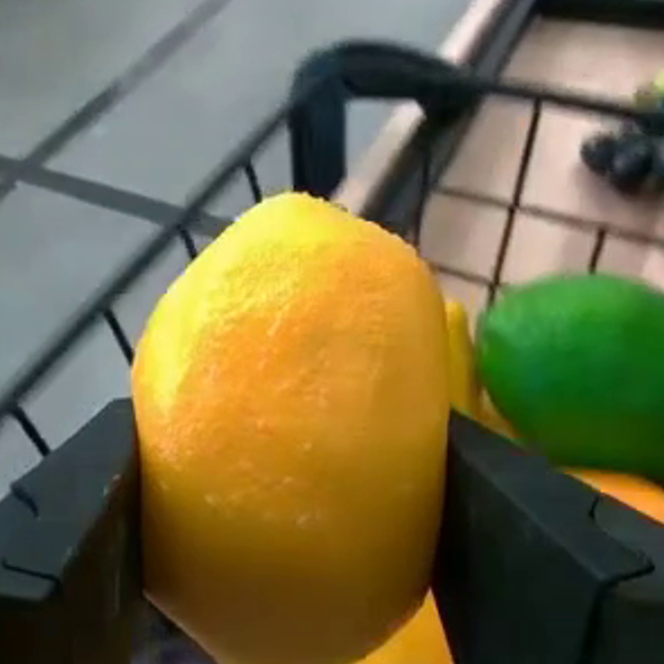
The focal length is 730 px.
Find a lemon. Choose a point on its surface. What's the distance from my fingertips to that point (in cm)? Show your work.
Where the fingertips would meet: at (293, 437), depth ≈ 11.0 cm
Lemon: at (294, 427), depth ≈ 8.3 cm
Forward = object depth - fingertip depth = 8.3 - 11.0 = -2.7 cm
Right of the fingertips ≈ -0.2 cm
Down from the fingertips ≈ -0.6 cm
Straight-line distance = √(forward² + right² + down²) = √((-2.7)² + (-0.2)² + (-0.6)²) = 2.8 cm
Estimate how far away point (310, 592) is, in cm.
8.4
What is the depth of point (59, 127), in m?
2.115
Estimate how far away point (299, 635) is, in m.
0.087
